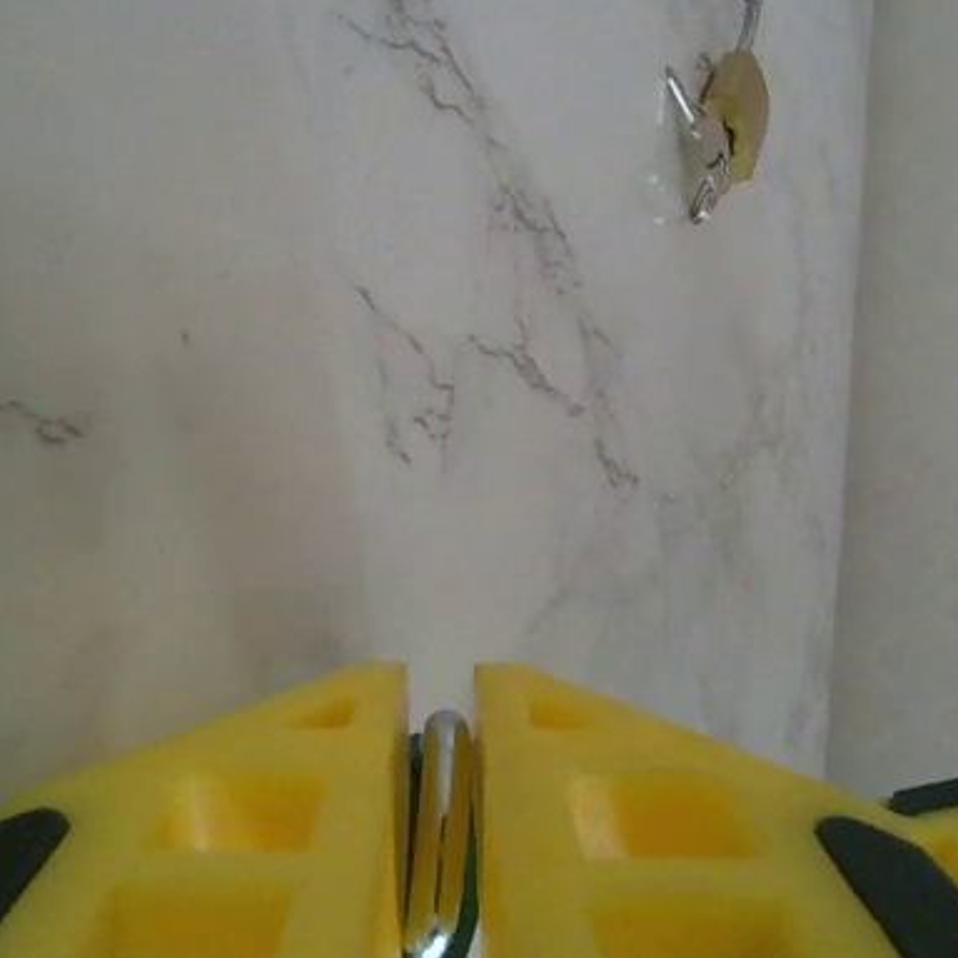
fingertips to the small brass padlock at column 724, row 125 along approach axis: 17 centimetres
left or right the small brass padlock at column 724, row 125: right
